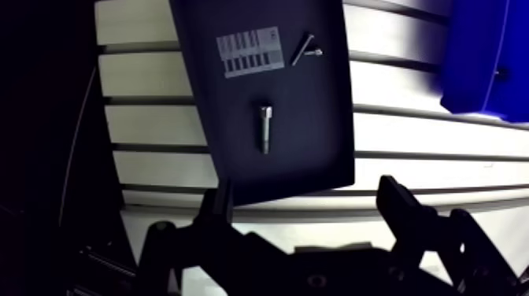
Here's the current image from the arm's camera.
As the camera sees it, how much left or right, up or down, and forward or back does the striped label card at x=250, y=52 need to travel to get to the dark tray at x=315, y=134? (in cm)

6.0 centimeters to the right, 6.6 centimeters down and 3.9 centimeters forward

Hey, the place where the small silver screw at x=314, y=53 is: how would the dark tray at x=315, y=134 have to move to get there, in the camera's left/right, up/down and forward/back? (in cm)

0.8 centimeters to the left, 6.4 centimeters up and 4.4 centimeters back

